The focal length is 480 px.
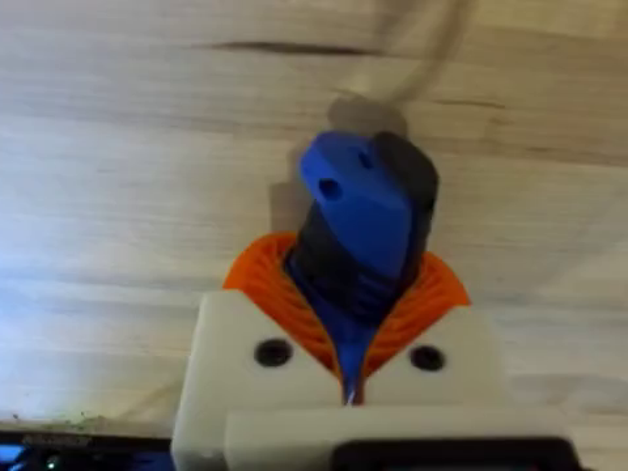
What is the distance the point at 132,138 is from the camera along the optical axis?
18.5cm

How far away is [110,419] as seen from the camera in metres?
0.328

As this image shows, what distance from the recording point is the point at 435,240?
0.213 meters

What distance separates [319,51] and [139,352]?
20.1cm

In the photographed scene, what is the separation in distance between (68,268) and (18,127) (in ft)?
0.247

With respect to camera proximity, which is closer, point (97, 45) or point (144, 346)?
point (97, 45)

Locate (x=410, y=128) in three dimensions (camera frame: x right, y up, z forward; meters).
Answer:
(0.036, 0.040, 0.177)

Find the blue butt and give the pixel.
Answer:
[364,216]

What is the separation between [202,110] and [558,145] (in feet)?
0.441

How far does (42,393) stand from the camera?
30.9 centimetres

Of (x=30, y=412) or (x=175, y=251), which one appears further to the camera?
(x=30, y=412)

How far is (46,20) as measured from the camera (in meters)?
0.158

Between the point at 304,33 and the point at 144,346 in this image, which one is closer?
the point at 304,33

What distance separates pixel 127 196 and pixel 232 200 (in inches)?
1.71

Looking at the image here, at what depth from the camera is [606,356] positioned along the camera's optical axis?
0.871 feet

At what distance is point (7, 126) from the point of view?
185 millimetres

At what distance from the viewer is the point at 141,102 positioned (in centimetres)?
17.5

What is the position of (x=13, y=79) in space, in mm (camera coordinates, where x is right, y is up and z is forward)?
(-104, 55, 172)
